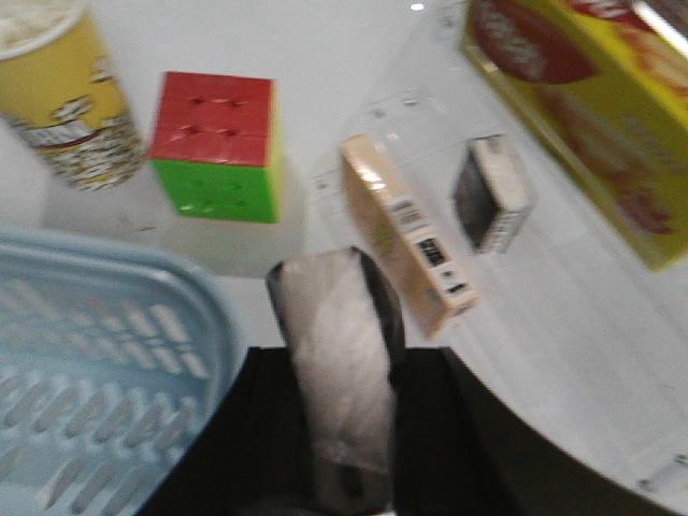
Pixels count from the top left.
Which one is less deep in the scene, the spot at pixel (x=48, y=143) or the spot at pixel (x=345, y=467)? From the camera's viewpoint, the closer of the spot at pixel (x=48, y=143) and the spot at pixel (x=345, y=467) is the spot at pixel (x=345, y=467).
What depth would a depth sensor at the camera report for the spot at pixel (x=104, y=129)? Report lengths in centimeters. The camera's distance to the spot at pixel (x=104, y=129) comes out to 41.4 cm.
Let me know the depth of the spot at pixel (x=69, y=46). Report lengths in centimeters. The camera depth at the spot at pixel (x=69, y=46) is 33.6 cm.
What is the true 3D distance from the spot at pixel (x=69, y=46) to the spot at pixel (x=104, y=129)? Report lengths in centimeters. The distance from the spot at pixel (x=69, y=46) to the spot at pixel (x=104, y=129) is 8.6 cm.
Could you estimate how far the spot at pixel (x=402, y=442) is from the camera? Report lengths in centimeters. Relative to the camera, the spot at pixel (x=402, y=442) sits at a depth of 8.9 cm.
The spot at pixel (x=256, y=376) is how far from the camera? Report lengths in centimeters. Looking through the camera, the spot at pixel (x=256, y=376) is about 10.6 cm away.
